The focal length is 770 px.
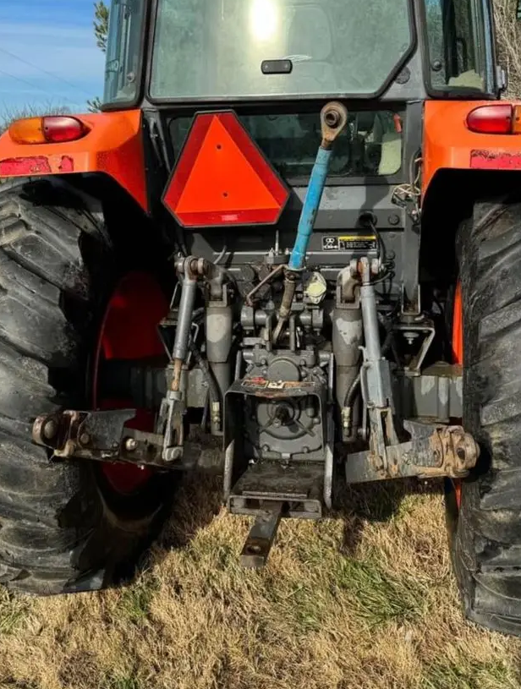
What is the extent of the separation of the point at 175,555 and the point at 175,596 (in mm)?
301

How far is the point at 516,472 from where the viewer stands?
7.02 feet

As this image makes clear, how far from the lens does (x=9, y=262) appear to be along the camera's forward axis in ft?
8.04

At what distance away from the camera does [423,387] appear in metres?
2.72

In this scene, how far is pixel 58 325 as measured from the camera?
2.42m

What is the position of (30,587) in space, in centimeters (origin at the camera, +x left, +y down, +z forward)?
(76, 81, 264)

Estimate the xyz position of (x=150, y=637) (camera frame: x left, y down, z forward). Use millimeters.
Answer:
(387, 1035, 2812)

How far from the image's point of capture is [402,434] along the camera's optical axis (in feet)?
9.14

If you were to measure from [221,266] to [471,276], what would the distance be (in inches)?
41.5

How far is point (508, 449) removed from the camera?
2148 millimetres

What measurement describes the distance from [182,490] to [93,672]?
1302 millimetres

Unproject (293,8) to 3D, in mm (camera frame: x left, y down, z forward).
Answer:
(-121, -1251, 2783)

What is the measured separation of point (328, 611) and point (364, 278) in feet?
4.15

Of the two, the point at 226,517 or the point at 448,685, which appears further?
the point at 226,517

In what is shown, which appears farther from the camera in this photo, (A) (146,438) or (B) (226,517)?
(B) (226,517)

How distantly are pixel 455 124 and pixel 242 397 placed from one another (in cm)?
118

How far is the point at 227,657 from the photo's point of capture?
271 cm

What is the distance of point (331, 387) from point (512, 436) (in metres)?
0.72

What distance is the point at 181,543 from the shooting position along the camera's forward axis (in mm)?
3439

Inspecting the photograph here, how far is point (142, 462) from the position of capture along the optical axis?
2.42 metres

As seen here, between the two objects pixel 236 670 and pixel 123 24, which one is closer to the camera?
pixel 236 670
